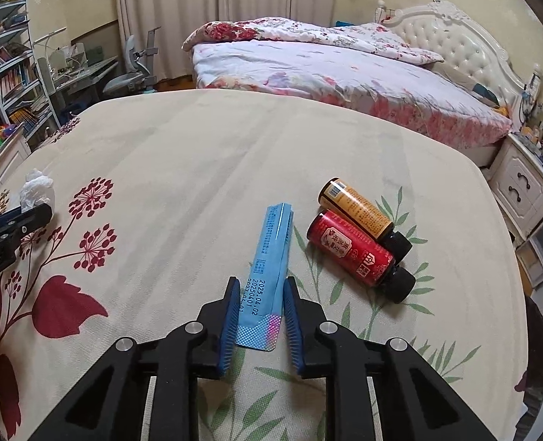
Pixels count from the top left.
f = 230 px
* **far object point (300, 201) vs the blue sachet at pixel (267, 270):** point (300, 201)
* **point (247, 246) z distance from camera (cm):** 14
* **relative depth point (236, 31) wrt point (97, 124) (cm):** 53
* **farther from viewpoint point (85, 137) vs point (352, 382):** point (85, 137)
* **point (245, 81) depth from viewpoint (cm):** 33
